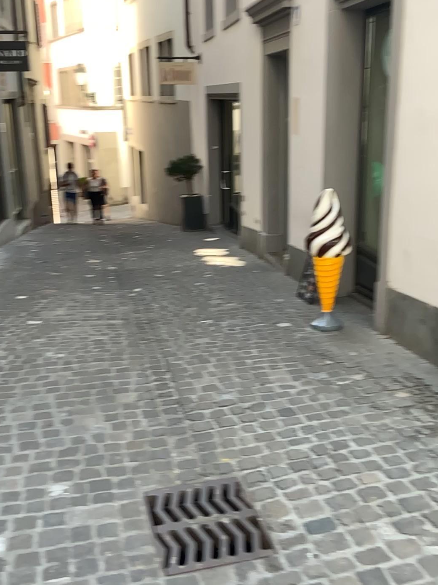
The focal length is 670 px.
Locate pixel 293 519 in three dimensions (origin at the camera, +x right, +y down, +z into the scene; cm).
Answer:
(26, 79, 235)

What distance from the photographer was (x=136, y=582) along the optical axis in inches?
81.9

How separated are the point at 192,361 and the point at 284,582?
6.80ft

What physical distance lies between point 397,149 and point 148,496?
2.53 metres

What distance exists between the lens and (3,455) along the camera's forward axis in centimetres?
288

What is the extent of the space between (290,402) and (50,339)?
195 cm

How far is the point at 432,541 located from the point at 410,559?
13 cm

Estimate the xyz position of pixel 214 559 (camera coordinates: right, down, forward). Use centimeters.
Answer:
(-1, 87, 219)

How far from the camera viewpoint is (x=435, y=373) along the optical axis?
139 inches

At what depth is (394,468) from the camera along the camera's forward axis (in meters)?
2.60

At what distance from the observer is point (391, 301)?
4.24 metres

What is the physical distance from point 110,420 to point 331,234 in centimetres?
219

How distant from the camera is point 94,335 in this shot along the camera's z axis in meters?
4.62

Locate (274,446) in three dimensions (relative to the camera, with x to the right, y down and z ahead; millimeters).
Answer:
(238, 655, 2865)

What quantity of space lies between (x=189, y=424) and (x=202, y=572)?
1.05m

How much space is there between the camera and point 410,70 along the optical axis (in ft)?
12.2

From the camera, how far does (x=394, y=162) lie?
4.04 m

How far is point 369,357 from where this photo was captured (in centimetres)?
388
